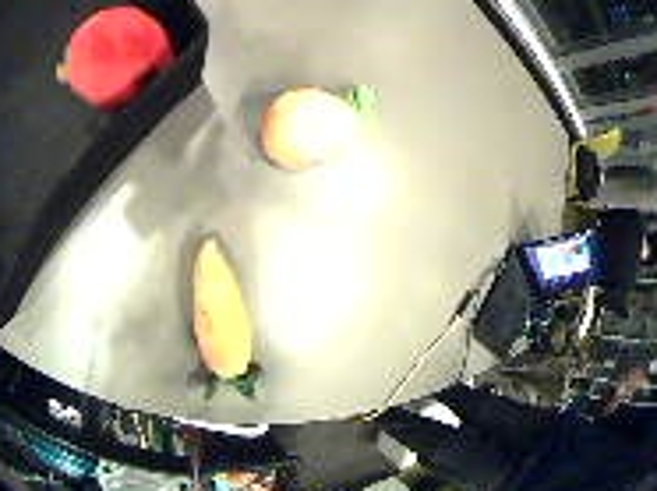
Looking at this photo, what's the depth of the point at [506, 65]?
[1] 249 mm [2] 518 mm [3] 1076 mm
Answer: [2] 518 mm
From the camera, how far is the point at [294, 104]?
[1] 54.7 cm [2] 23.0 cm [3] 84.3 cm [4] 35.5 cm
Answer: [2] 23.0 cm
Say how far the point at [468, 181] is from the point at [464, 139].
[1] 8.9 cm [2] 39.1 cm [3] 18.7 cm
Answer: [1] 8.9 cm
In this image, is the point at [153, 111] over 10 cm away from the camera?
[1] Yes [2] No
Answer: [1] Yes
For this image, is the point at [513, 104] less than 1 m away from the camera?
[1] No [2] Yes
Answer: [2] Yes
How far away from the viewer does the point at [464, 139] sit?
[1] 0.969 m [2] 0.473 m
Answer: [2] 0.473 m
